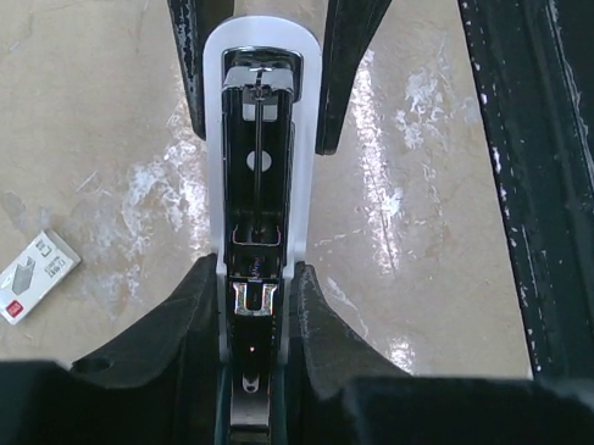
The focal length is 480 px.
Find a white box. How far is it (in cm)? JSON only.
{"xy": [46, 260], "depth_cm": 29.8}
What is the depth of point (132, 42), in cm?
33.8
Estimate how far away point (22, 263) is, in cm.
29.7
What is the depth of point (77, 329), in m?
0.308
